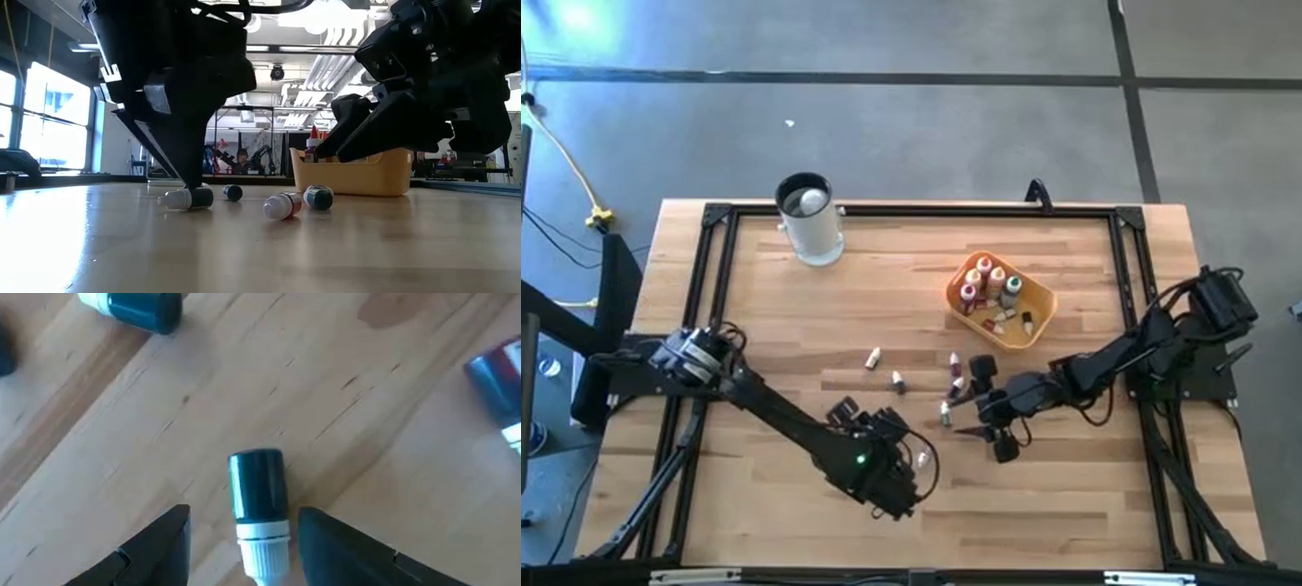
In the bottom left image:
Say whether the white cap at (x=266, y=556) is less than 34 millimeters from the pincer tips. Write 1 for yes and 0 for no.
1
